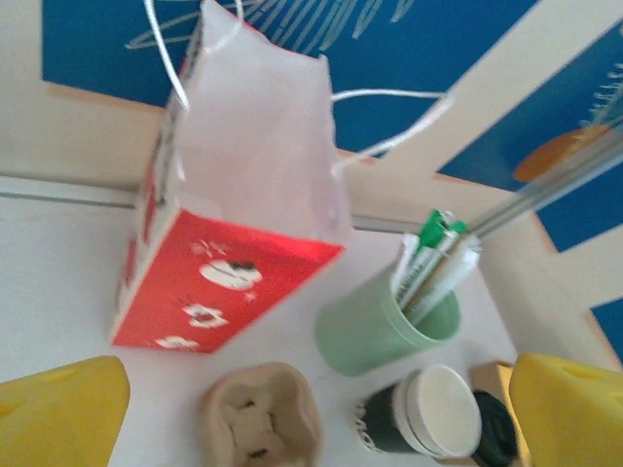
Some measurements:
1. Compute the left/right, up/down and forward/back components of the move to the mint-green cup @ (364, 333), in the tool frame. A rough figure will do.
Right 6 cm, down 22 cm and forward 27 cm
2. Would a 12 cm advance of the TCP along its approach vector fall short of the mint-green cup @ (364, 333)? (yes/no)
Yes
